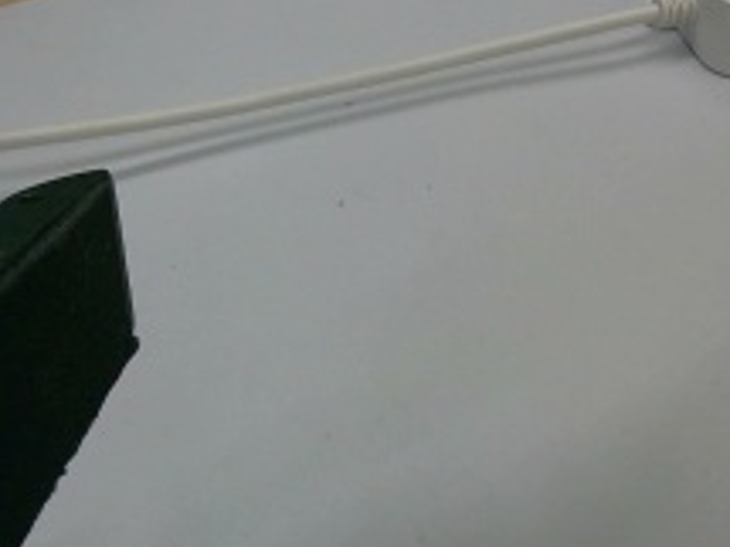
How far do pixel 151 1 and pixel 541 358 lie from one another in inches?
12.95

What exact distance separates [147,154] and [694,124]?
0.22 meters

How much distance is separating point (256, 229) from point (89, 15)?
23.5cm

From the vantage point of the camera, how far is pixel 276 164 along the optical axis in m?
0.29

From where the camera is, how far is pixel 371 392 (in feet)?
0.70

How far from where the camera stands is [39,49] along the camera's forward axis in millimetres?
401

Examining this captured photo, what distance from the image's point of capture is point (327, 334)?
0.753 feet

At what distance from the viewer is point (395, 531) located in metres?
0.18

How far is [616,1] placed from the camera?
34.8 centimetres

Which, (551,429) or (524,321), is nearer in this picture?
(551,429)

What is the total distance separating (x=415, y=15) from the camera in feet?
1.20

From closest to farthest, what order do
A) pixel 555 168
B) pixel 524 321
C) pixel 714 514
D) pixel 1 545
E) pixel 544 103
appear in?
pixel 1 545 < pixel 714 514 < pixel 524 321 < pixel 555 168 < pixel 544 103

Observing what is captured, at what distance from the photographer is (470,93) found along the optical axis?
0.31 metres

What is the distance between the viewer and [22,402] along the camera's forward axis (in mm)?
75

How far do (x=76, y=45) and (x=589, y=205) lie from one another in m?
0.29

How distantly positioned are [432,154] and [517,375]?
10.8 cm

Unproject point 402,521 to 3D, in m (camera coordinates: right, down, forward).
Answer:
(0.009, 0.061, 0.185)

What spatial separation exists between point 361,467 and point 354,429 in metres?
0.01

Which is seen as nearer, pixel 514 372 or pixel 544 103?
pixel 514 372

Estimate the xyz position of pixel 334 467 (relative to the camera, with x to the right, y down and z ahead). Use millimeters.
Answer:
(-8, 51, 198)

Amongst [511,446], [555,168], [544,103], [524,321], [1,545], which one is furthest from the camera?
[544,103]

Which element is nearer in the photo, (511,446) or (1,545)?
(1,545)

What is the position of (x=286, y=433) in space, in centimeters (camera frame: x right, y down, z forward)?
(-2.1, 4.4, 20.7)
